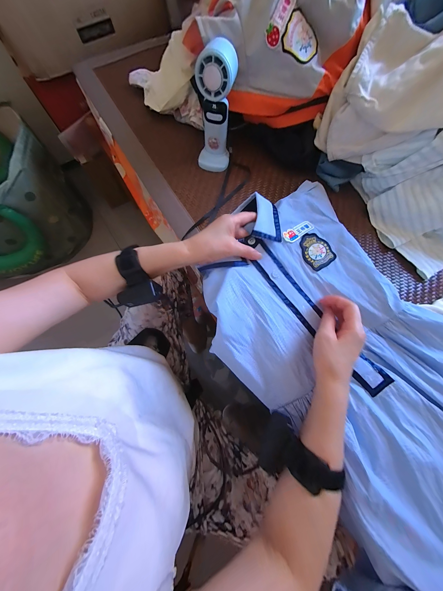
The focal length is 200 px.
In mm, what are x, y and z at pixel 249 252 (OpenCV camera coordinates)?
(46, -71, 339)

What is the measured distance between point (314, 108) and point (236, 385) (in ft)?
3.837

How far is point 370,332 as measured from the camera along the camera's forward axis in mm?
333

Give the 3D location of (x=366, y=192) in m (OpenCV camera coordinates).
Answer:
(0.291, -0.206, 0.407)

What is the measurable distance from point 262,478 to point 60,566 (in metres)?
0.404

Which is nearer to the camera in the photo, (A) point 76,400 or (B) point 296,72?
(A) point 76,400

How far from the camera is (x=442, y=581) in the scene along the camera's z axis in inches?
9.38

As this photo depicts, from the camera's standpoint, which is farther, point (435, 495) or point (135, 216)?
point (135, 216)

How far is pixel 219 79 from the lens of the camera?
0.318 meters

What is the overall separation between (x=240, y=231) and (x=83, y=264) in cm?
25.8

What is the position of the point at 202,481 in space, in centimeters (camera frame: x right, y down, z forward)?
(-3.9, 38.1, 41.7)

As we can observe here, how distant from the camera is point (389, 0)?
11.95 inches

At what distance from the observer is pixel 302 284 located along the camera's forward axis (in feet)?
1.165

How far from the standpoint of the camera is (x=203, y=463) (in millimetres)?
431

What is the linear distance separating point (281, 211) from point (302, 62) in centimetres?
22.9

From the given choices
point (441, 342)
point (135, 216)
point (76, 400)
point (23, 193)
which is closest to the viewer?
point (76, 400)

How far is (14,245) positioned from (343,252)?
1090 millimetres

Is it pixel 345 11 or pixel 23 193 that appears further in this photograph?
pixel 23 193

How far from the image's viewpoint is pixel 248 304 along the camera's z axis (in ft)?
1.078

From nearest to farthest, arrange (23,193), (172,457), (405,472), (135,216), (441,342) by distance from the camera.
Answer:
1. (172,457)
2. (405,472)
3. (441,342)
4. (23,193)
5. (135,216)

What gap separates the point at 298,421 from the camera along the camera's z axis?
30.6cm

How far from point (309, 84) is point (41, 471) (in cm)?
60.3

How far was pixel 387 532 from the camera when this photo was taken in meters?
0.249
